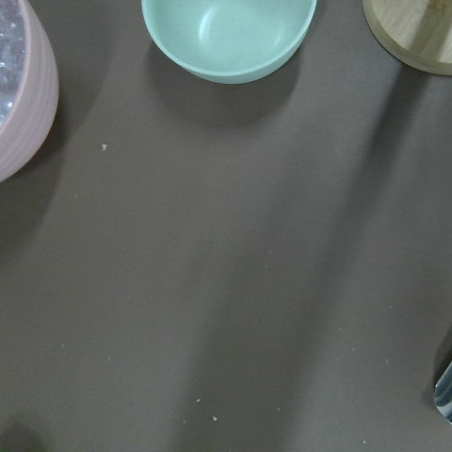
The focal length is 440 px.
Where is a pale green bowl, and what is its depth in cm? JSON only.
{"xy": [229, 41], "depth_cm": 37.7}
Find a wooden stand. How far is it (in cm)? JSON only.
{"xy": [440, 37], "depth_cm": 35.9}
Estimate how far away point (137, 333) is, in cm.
35.9
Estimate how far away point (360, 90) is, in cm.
36.9
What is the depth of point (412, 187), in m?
0.356
